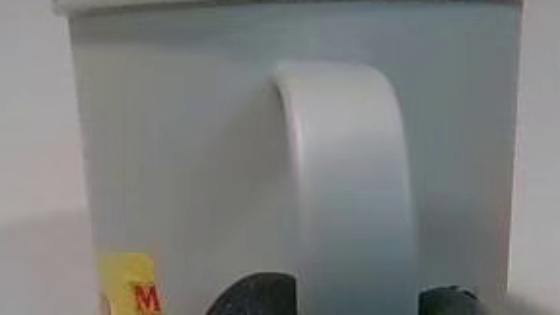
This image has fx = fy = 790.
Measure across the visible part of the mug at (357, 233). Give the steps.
Real span ≈ 7.0 cm
Opposite edges: (94, 233), (506, 233)
Apparent span = 506 - 94 = 412 px
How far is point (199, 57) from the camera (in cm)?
10.6
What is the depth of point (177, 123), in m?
0.11
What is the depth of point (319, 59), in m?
0.10
